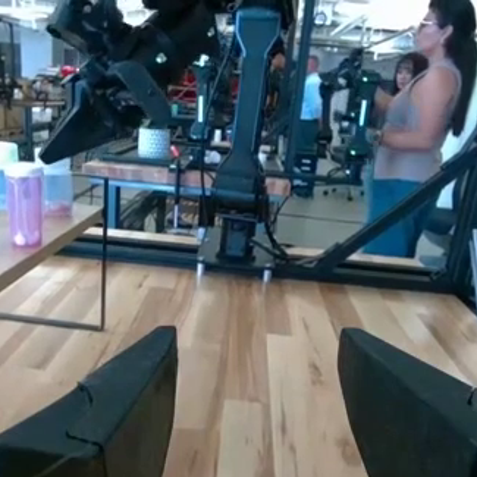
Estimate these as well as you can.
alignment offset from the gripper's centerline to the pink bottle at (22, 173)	154 mm left and 3 mm up.
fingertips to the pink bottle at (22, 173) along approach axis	244 mm.
